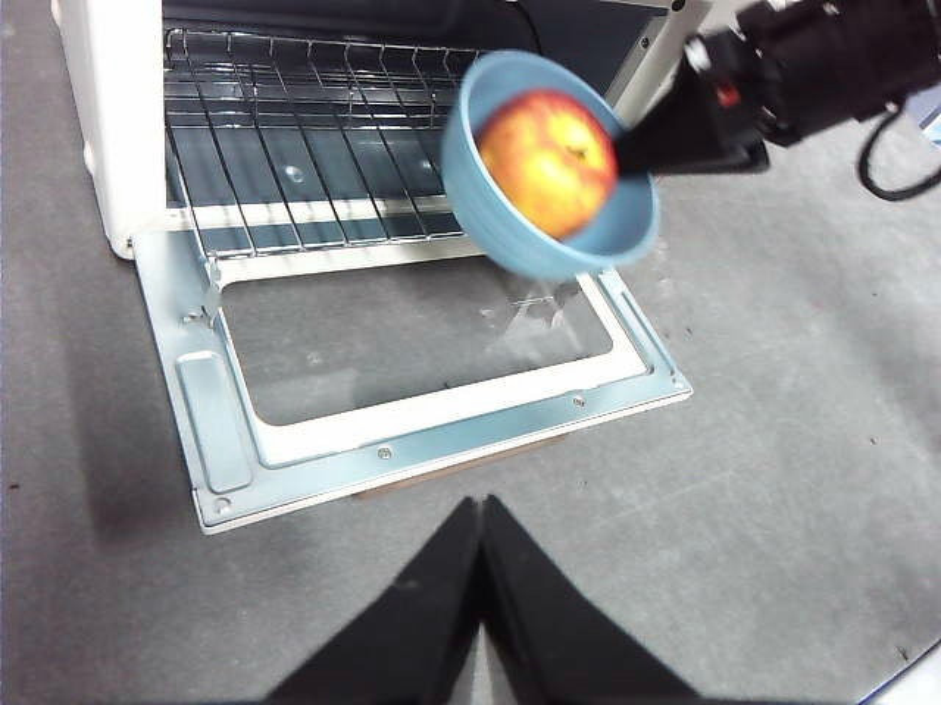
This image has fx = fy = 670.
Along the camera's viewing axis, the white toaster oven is 40.3 centimetres out.
